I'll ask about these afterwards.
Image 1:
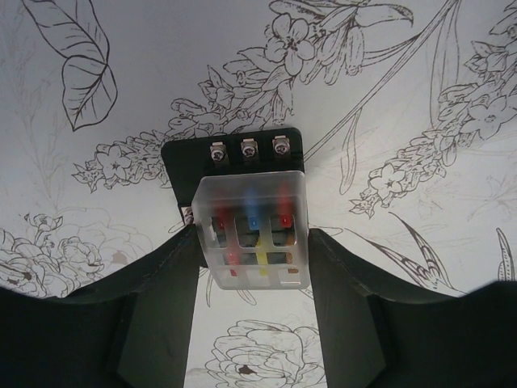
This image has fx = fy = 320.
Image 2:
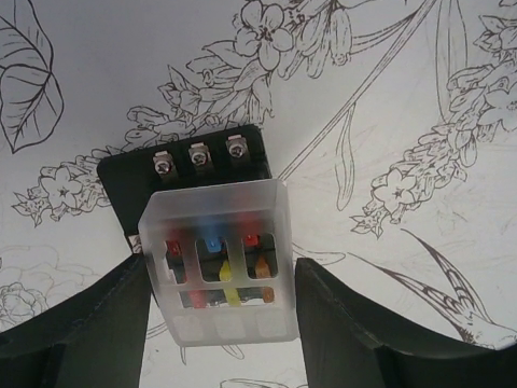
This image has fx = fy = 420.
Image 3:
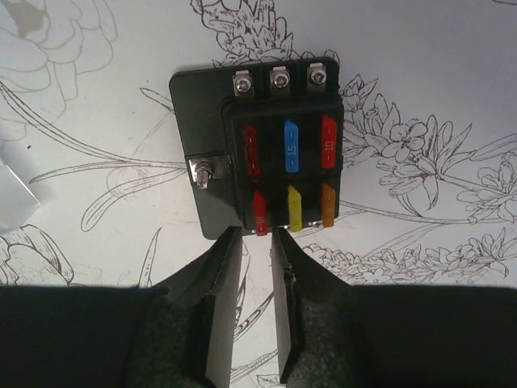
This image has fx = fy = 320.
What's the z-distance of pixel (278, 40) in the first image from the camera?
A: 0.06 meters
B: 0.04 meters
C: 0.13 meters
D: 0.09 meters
C
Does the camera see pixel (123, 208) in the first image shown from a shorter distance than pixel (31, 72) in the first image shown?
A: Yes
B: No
B
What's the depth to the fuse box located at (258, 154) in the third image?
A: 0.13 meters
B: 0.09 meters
A
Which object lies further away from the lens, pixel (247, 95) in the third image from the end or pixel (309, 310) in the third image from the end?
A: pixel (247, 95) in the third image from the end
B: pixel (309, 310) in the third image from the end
B
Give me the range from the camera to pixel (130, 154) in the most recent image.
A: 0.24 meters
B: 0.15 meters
B
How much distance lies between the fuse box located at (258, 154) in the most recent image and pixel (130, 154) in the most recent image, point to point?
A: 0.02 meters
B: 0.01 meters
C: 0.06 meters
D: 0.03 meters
C
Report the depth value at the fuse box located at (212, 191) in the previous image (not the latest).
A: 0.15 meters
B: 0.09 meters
A
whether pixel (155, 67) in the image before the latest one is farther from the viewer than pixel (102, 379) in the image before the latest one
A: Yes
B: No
A
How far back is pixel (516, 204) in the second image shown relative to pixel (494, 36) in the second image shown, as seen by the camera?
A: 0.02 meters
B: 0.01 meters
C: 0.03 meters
C
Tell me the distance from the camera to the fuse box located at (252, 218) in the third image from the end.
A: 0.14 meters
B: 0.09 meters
A
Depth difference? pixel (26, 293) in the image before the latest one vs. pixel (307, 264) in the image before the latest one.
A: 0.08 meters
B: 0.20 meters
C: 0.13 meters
A
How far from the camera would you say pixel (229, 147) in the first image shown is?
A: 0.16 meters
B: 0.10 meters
A
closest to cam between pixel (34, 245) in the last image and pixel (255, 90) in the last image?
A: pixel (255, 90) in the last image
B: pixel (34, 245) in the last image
A
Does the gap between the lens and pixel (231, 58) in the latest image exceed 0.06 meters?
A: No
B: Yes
B
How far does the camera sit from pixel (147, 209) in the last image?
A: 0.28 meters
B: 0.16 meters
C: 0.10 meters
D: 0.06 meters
B
